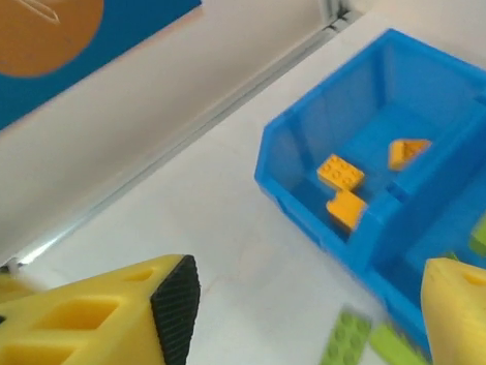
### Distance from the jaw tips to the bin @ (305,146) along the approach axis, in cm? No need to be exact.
Approx. 35 cm.

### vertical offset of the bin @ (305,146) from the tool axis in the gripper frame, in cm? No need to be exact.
Down 16 cm.

